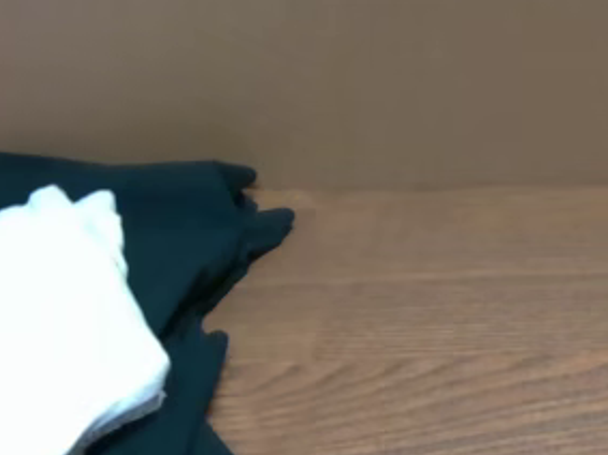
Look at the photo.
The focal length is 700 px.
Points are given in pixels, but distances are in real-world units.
### How far apart, point to point, are the spot at (41, 288) and the spot at (82, 153)? Round it. Say it as you would aloud.
Twenty-four centimetres.

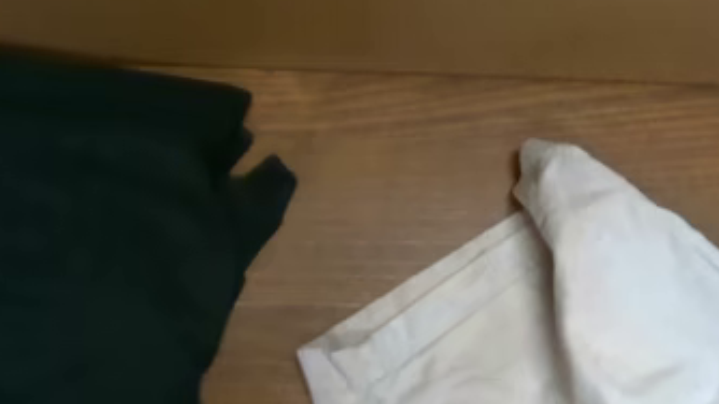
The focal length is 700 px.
### How far apart, point to point, are the spot at (487, 228) and the spot at (339, 89)? Round it. Say it as you would aloud.
Fourteen centimetres.

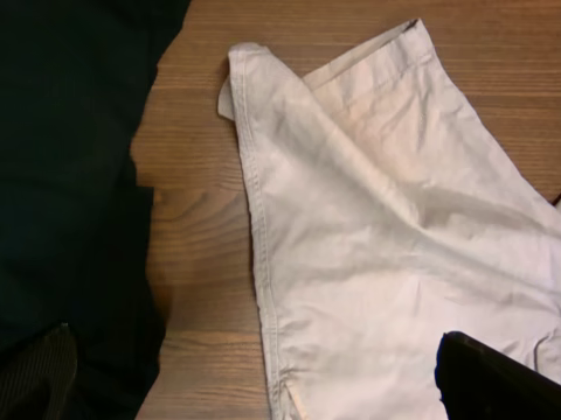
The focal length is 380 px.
### How far apart, point to point, are the spot at (246, 78) and the spot at (337, 123)? Round it. Say it as you would aloud.
Nine centimetres.

